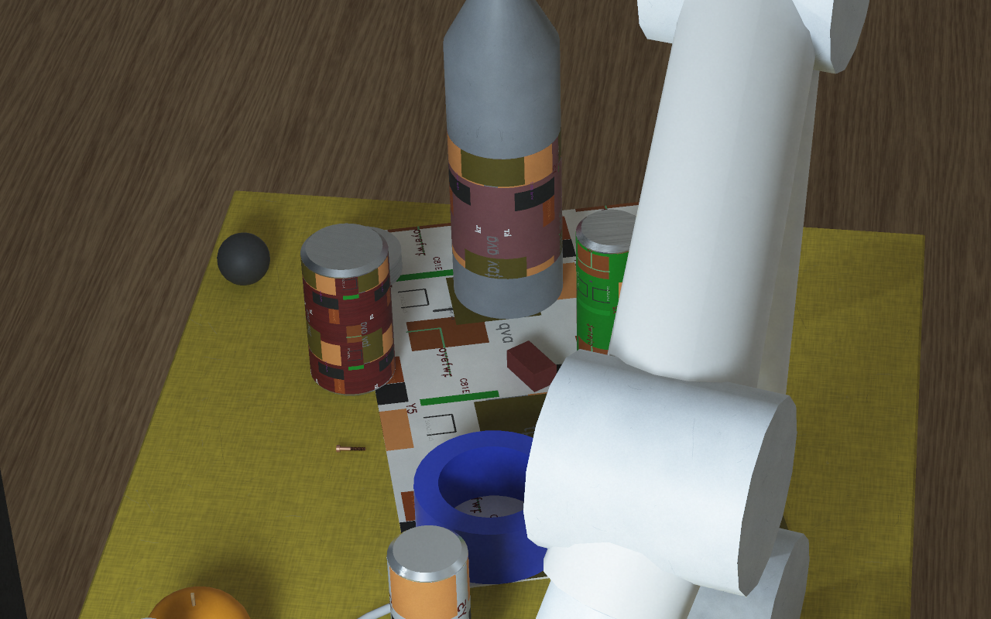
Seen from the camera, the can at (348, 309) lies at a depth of 2.10m.
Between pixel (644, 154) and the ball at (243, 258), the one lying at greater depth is pixel (644, 154).
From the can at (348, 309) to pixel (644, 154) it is 1.98m.
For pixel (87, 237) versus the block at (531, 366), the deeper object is pixel (87, 237).
